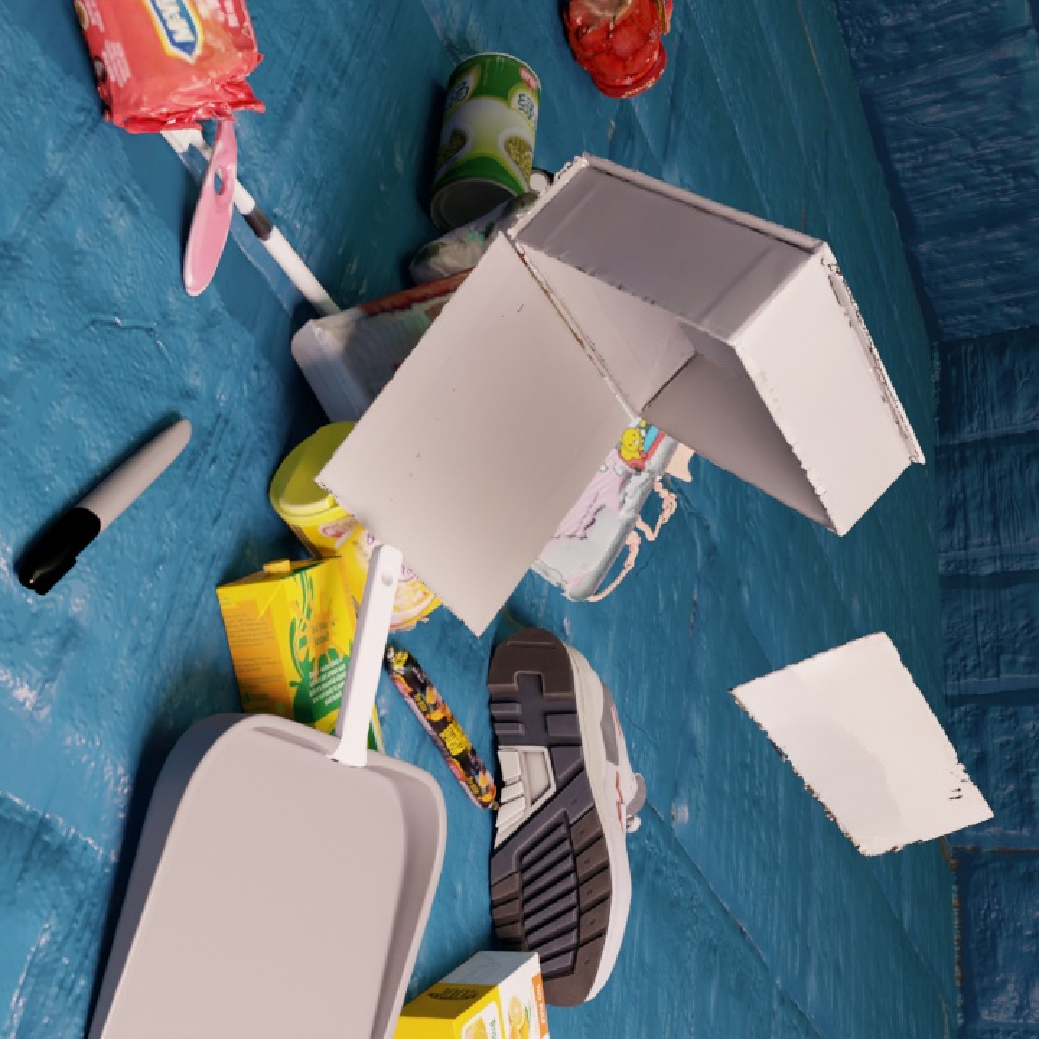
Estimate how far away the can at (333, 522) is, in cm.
71.2
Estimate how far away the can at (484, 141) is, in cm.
92.1
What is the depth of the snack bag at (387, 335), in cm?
78.9
